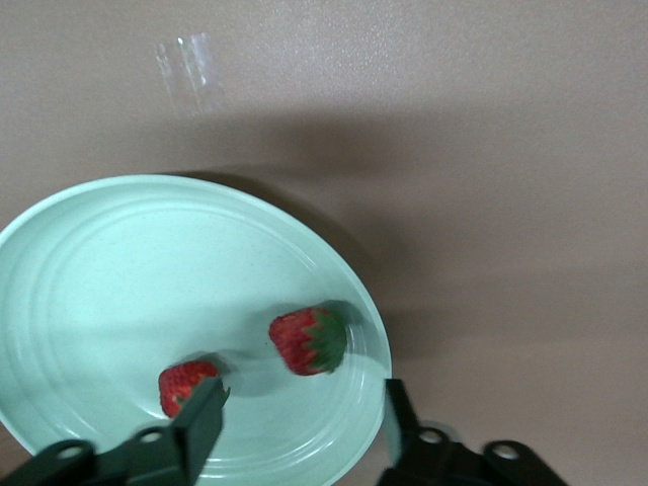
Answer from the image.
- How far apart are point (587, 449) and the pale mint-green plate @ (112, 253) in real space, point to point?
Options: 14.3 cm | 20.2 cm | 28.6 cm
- 28.6 cm
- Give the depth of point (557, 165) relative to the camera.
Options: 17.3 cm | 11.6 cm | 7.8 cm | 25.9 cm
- 17.3 cm
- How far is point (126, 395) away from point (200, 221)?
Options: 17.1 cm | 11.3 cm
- 11.3 cm
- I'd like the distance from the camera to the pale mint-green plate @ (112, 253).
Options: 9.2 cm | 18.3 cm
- 18.3 cm
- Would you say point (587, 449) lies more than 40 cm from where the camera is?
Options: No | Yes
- No
